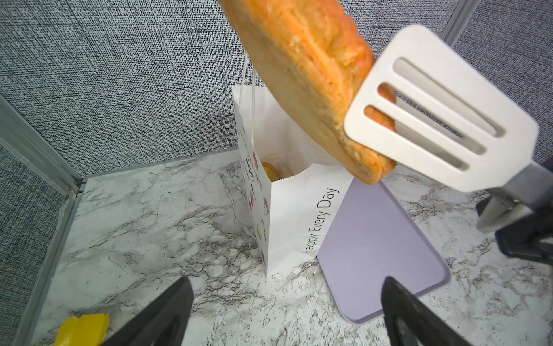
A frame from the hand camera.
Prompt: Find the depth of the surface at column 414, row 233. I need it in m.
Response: 0.468 metres.

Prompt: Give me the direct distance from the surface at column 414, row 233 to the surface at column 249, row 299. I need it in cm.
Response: 40.5 centimetres.

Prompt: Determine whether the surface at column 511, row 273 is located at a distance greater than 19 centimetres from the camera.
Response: Yes.

